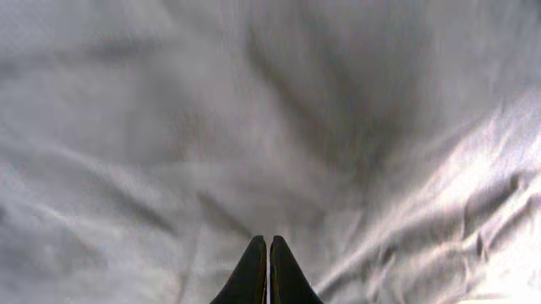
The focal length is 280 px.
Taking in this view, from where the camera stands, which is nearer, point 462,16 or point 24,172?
point 24,172

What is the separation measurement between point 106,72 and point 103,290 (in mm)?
110

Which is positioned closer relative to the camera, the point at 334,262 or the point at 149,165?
the point at 149,165

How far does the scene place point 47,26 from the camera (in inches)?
3.60

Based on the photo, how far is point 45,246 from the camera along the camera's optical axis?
122 millimetres

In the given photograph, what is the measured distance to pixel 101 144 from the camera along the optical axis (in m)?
0.111

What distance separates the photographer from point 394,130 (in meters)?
0.144

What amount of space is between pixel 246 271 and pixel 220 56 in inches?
3.17

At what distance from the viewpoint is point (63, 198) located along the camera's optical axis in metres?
0.115

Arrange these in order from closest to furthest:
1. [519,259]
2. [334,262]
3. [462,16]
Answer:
[462,16] → [334,262] → [519,259]

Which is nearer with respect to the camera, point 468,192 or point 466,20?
point 466,20

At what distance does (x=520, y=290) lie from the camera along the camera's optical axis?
24.7cm

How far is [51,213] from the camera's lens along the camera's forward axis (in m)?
0.116

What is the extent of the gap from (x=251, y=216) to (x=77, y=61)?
0.327ft

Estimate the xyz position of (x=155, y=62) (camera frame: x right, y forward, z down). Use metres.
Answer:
(-0.044, 0.104, -0.035)

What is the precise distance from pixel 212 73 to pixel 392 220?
13.8 cm

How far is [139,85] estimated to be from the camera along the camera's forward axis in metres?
0.106

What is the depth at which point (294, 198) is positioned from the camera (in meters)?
0.144

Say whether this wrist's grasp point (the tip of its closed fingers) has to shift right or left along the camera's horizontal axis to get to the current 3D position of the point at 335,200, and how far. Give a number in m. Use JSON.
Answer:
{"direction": "right", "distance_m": 0.036}

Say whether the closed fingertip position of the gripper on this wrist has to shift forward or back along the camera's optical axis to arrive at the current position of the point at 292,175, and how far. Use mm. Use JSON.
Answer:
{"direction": "forward", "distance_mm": 43}

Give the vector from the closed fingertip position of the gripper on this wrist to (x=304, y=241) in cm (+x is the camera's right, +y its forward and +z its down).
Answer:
(2.0, 6.3, 1.7)

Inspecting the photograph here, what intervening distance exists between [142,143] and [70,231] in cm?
5.4

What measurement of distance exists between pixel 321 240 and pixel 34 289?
14.6 centimetres

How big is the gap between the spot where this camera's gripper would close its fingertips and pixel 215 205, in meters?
0.048

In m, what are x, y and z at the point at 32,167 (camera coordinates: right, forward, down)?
(-0.095, 0.108, 0.006)

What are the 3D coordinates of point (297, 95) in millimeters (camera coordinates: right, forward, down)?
(12, 123, -26)

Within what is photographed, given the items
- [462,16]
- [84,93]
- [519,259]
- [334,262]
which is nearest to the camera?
[84,93]
